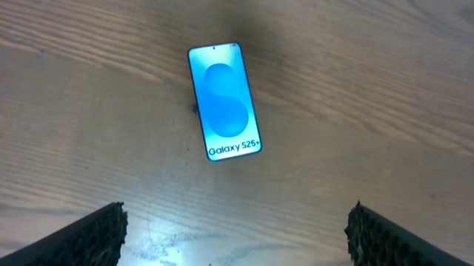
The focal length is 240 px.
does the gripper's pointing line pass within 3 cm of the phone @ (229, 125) no
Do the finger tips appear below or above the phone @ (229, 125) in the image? below
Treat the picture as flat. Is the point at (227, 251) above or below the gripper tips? below
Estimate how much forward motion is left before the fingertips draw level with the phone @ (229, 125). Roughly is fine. 9 in
